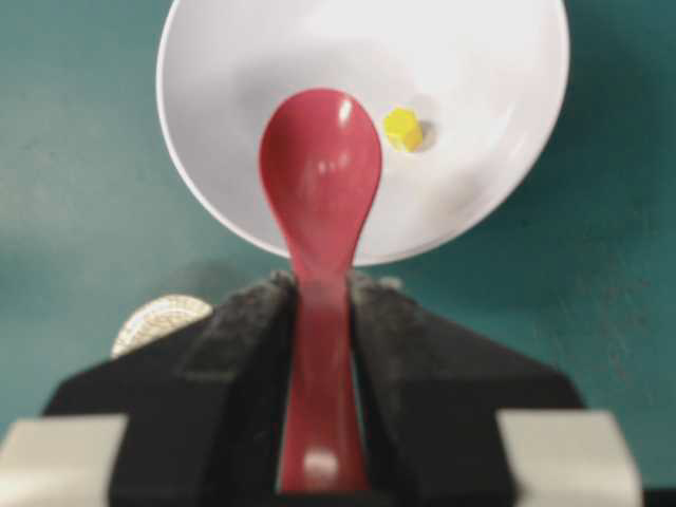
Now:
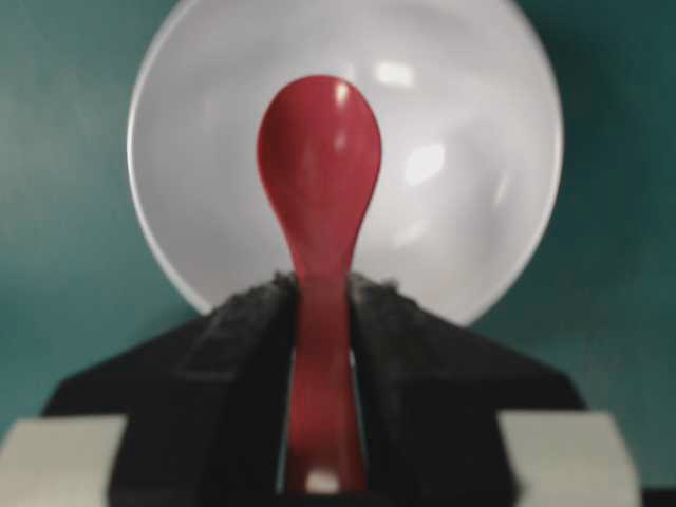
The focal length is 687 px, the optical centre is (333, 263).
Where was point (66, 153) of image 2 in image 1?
[104, 117]
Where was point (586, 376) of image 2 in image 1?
[602, 332]
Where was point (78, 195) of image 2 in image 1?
[111, 155]
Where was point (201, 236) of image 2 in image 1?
[220, 162]
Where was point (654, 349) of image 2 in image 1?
[673, 303]
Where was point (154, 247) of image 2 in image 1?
[174, 160]
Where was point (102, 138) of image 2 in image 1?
[139, 104]
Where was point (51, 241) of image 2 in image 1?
[80, 198]
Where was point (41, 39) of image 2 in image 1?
[94, 18]
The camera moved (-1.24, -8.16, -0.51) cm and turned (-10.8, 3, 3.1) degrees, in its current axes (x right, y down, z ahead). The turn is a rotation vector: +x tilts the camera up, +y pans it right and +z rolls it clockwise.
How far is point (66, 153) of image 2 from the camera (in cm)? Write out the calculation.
In image 1: (104, 117)
Lens distortion: small
With the camera's turn undone = (104, 117) rotated by (10.8, -3, -3.1) degrees = (36, -15)
Parallax in y = -15 − 153 = -168 px
Pixels from centre = -15 − 263 = -278 px
Depth = (focal length × move down − pixels from centre × move ahead) ÷ parallax = (687 × (-8.16) − (-278) × (-0.51)) ÷ (-168) = (-5605.92 − 141.78) ÷ (-168) = -5747.7 ÷ (-168) = 34.2 cm
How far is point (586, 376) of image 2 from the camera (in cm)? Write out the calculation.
In image 1: (602, 332)
Lens distortion: small
With the camera's turn undone = (602, 332) rotated by (10.8, -3, -3.1) degrees = (561, 189)
Parallax in y = 189 − 376 = -187 px
Pixels from centre = 189 − 263 = -74 px
Depth = (focal length × move down − pixels from centre × move ahead) ÷ parallax = (687 × (-8.16) − (-74) × (-0.51)) ÷ (-187) = (-5605.92 − 37.74) ÷ (-187) = -5643.66 ÷ (-187) = 30.2 cm
